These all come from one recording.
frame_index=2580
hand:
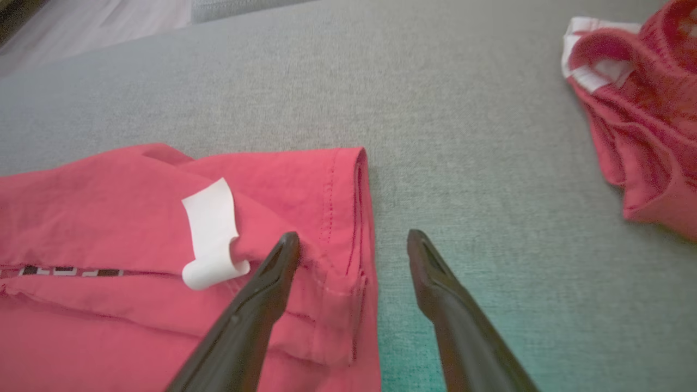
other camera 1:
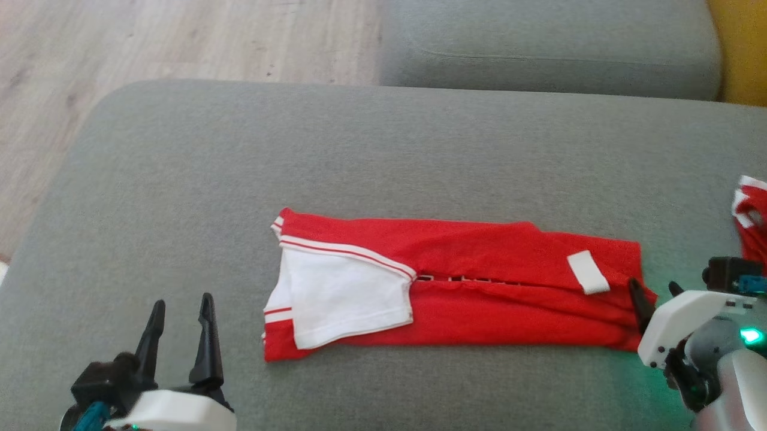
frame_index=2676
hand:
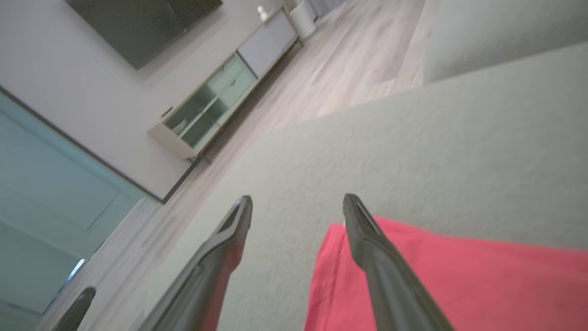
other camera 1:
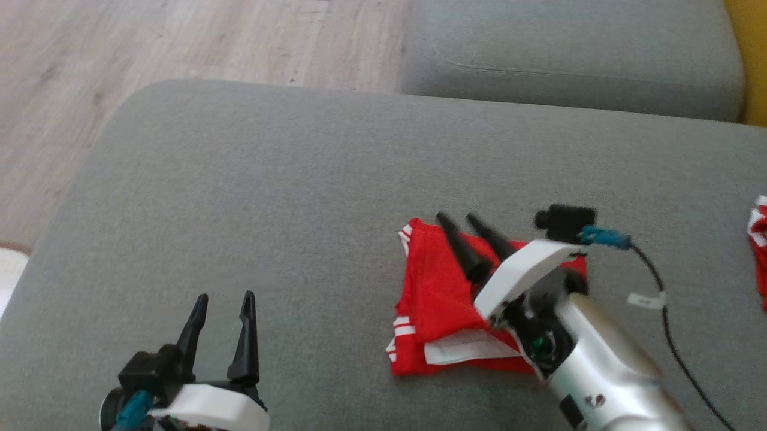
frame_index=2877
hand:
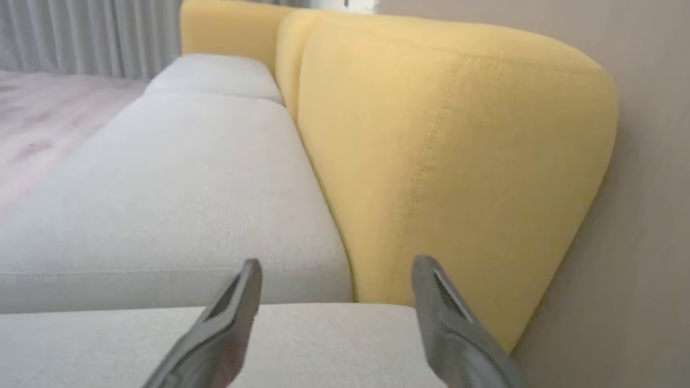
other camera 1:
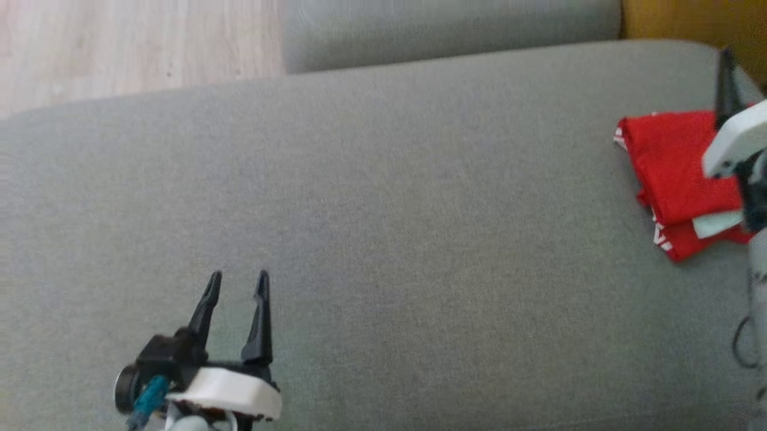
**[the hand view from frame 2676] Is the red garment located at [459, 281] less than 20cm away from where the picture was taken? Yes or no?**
yes

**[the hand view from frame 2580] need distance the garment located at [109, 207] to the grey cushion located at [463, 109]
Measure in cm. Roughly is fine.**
22cm

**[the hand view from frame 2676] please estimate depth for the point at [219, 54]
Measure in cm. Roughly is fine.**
237cm

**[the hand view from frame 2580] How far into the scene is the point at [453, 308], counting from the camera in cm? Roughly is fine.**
7cm

